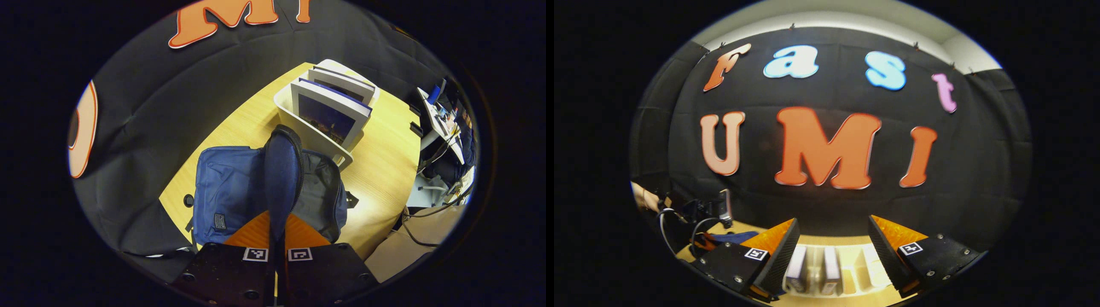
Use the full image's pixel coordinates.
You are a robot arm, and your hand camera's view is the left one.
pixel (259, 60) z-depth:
40.4cm.
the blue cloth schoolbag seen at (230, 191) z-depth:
33.1cm.
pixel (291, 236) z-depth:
8.9cm.
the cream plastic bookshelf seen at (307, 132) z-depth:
33.4cm.
